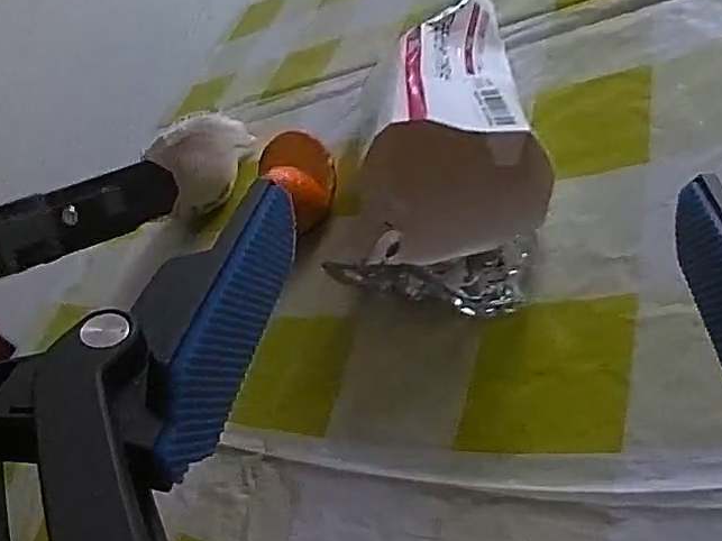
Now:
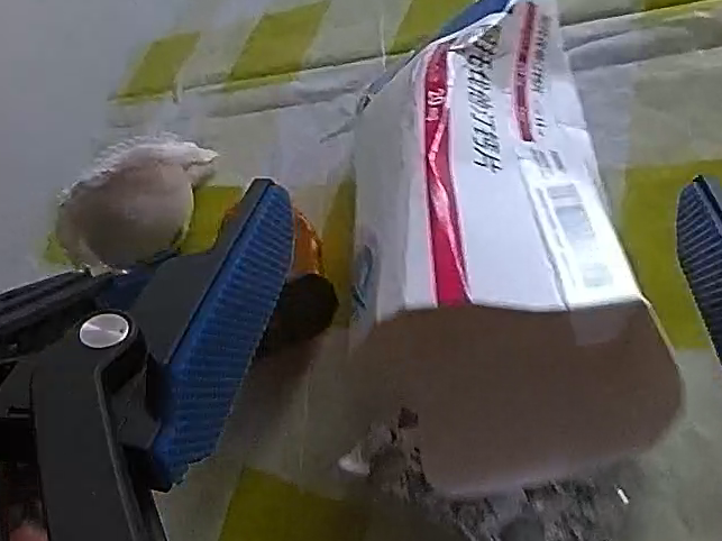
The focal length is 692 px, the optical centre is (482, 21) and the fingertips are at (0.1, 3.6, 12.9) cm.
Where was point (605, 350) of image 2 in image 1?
[513, 171]
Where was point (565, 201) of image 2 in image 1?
[491, 95]
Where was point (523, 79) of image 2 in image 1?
[470, 45]
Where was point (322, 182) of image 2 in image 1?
[336, 142]
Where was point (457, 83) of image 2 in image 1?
[427, 39]
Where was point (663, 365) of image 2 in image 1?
[547, 173]
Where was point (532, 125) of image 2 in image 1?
[475, 67]
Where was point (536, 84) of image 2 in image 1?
[479, 49]
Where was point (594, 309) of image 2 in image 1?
[503, 136]
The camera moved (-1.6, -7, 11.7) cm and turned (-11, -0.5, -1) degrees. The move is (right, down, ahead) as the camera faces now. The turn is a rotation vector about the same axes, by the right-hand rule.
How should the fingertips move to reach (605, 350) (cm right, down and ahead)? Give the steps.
Same point in image 1: (513, 171)
Lens distortion: too large to triangulate
Depth ≈ 13.3 cm
Right of the camera ≈ 2.6 cm
Down from the camera ≈ 7.0 cm
Offset = (right, down, depth) - fingertips = (2.6, 7.0, 13.3) - (0.1, 3.6, 12.9) = (2.5, 3.4, 0.4) cm
Is that point where the fingertips would close? no
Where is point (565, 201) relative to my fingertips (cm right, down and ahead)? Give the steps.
Same point in image 1: (491, 95)
Lens distortion: small
Without the rotation = (491, 95) rotated by (11, 0.5, 1) degrees = (497, -38)
Parallax in y = -38 - 201 = -239 px
Pixels from centre = -38 - 21 = -59 px
Depth = (focal length · move down - pixels from centre · move ahead) / parallax = (692 · (-7) - (-59) · 11.7) / (-239) = (-4844 - (-690.3)) / (-239) = -4153.7 / (-239) = 17.4 cm
Right of the camera = (x - centre x) · depth / focal length = (565 - 482) · 17.4 / 692 = 2.1 cm
Down from the camera = (y - centre y) · depth / focal length = (201 - 21) · 17.4 / 692 = 4.5 cm
Offset = (right, down, depth) - fingertips = (2.1, 4.5, 17.4) - (0.1, 3.6, 12.9) = (2.0, 0.9, 4.5) cm
Is that point where the fingertips would close? no
